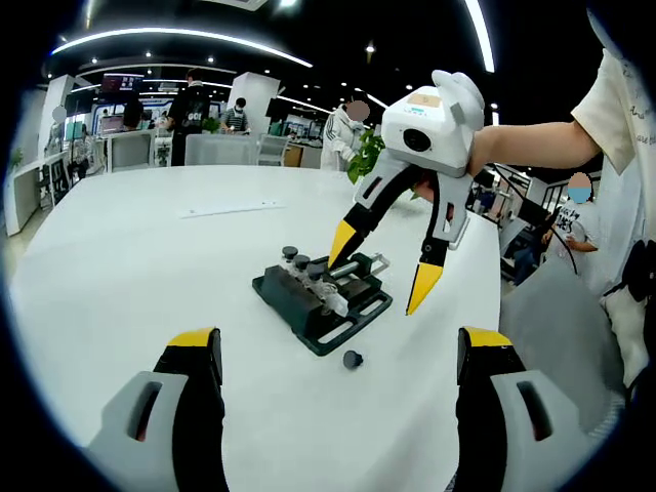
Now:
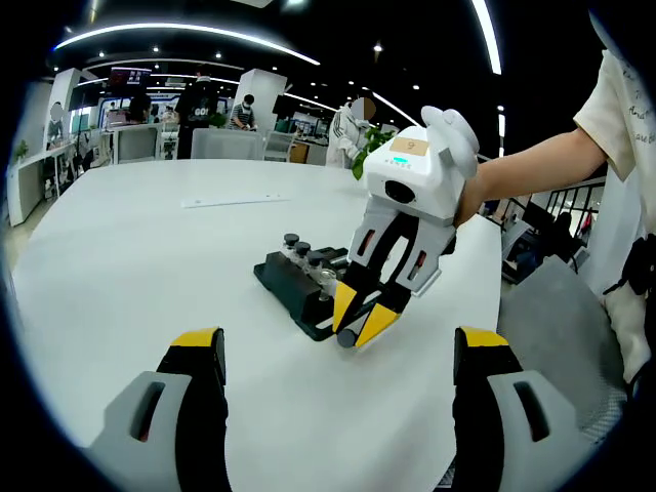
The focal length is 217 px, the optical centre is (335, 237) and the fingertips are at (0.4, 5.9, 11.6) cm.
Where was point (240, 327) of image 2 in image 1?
[239, 341]
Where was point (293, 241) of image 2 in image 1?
[292, 254]
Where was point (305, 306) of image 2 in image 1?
[308, 322]
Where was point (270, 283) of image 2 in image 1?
[269, 297]
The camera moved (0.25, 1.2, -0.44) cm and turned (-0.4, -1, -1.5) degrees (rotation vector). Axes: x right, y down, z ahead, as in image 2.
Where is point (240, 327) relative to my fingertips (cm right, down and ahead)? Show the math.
Match in image 1: (239, 341)
Lens distortion: too large to triangulate
Depth ≈ 19.0 cm
Right of the camera ≈ -9.6 cm
Down from the camera ≈ 9.1 cm
Offset = (right, down, depth) − fingertips = (-9.6, 9.1, 19.0) − (0.4, 5.9, 11.6) = (-10.0, 3.2, 7.4) cm
Would closing now pinch that exact spot? no
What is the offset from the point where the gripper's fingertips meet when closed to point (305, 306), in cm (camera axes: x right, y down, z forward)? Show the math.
Match in image 1: (308, 322)
Lens distortion: too large to triangulate
Depth ≈ 20.8 cm
Right of the camera ≈ -3.0 cm
Down from the camera ≈ 7.0 cm
Offset = (right, down, depth) − fingertips = (-3.0, 7.0, 20.8) − (0.4, 5.9, 11.6) = (-3.4, 1.1, 9.2) cm
Would closing now pinch that exact spot? no
